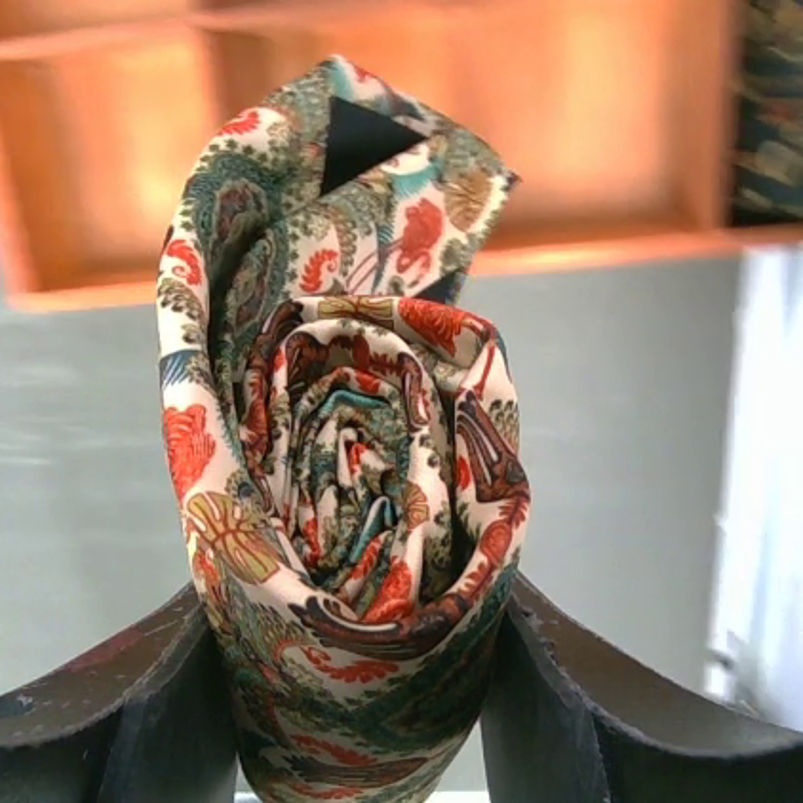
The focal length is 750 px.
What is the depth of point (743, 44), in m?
0.227
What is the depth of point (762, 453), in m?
0.335
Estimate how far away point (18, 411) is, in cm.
35.4
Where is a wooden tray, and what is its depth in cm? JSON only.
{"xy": [90, 103], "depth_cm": 29.2}
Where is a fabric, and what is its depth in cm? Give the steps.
Pixel: (343, 417)
Edges: (168, 457), (518, 439)
Size in pixels = sqrt((518 - 168)^2 + (457 - 439)^2) = 350 px
Actual size: about 4.6 cm
Depth = focal length * actual size / size in pixels = 750 * 4.6 / 350 = 9.9 cm
